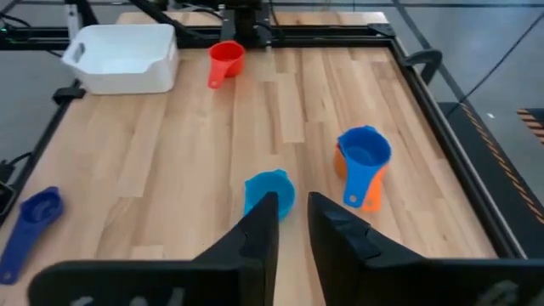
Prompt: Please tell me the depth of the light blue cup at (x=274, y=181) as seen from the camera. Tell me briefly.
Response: The distance between the lens and the light blue cup at (x=274, y=181) is 41.7 centimetres.

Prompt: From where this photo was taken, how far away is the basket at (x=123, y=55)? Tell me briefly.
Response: The basket at (x=123, y=55) sits 61.0 centimetres from the camera.

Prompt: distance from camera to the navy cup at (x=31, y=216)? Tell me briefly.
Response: The navy cup at (x=31, y=216) appears at a camera distance of 39.6 centimetres.

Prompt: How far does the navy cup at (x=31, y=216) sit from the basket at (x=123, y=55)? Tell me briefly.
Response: Straight-line distance, the basket at (x=123, y=55) to the navy cup at (x=31, y=216): 37.7 centimetres.

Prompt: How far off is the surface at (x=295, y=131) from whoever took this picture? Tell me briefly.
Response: The estimated depth of the surface at (x=295, y=131) from the camera is 52.6 centimetres.

